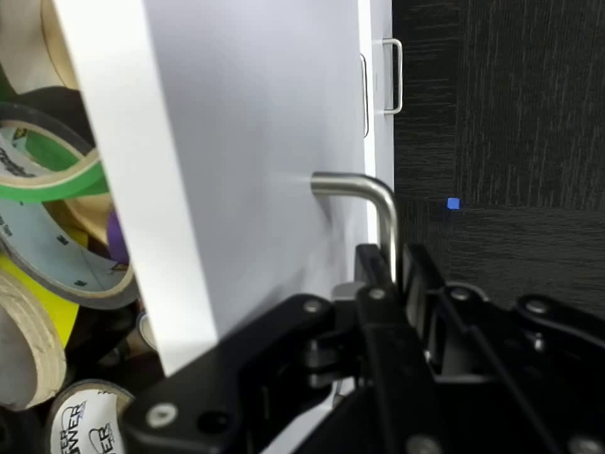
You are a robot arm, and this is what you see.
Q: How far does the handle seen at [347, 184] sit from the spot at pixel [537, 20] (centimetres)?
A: 78.3
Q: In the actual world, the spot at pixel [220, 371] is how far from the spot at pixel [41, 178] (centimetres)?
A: 9.9
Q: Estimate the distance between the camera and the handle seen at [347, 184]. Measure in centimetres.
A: 15.5
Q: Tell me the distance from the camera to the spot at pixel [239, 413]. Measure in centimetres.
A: 8.5
